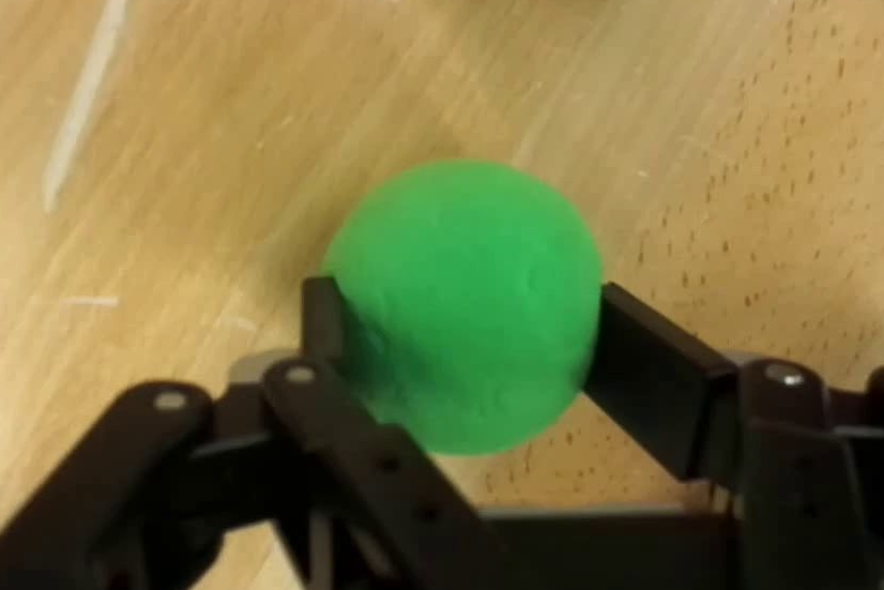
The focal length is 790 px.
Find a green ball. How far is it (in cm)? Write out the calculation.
Location: (461, 265)
Edges: (442, 162), (495, 450)
Apparent size = √((495 - 442)² + (450 - 162)²) = 293 px
Actual size ≈ 5.9 cm
Depth = focal length × actual size / apparent size = 790 × 5.9 / 293 = 15.9 cm
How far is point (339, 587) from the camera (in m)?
0.094
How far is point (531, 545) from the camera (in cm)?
8.8
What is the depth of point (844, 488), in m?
0.091
